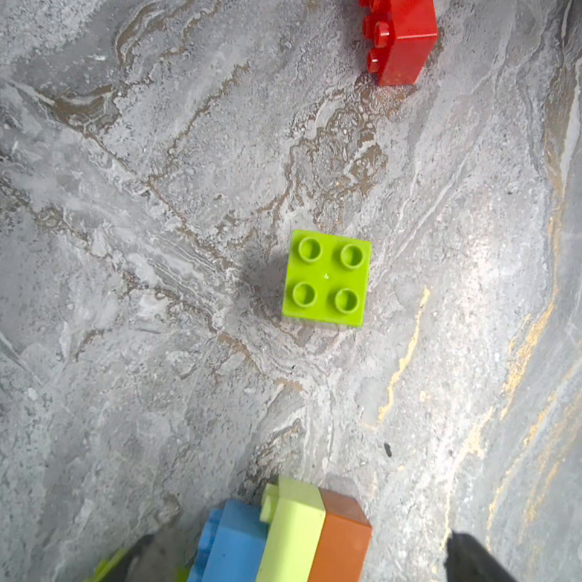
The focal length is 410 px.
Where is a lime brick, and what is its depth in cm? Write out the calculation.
Position in the image: (326, 278)
Endpoints: (287, 272), (367, 284)
Span in pixels = √((367 − 287)² + (284 − 272)²) = 81 px
Physical span ≈ 3.1 cm
Depth = focal length × physical span ÷ span in pixels = 410 × 3.1 ÷ 81 = 15.7 cm
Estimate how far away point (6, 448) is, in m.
0.176
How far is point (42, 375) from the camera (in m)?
0.179
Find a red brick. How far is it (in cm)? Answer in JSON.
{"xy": [400, 34], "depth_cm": 16.9}
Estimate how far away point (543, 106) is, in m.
0.205
